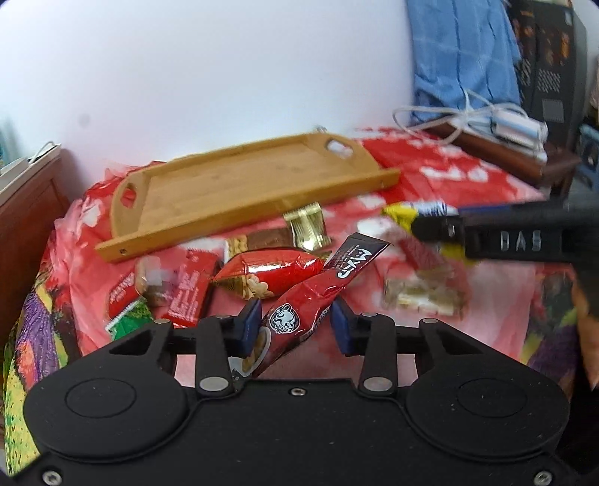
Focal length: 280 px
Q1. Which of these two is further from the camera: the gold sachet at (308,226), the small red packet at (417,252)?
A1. the gold sachet

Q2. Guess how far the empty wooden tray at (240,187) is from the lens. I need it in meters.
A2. It's 0.405 m away.

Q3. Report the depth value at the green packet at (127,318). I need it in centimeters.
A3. Roughly 19.4 cm.

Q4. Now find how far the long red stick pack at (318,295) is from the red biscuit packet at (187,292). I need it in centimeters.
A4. Around 12.8 cm, point to point.

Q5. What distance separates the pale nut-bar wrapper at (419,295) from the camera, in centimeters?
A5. That's 22.0 cm.

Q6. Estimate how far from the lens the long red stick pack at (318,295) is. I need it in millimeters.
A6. I'd say 145 mm.

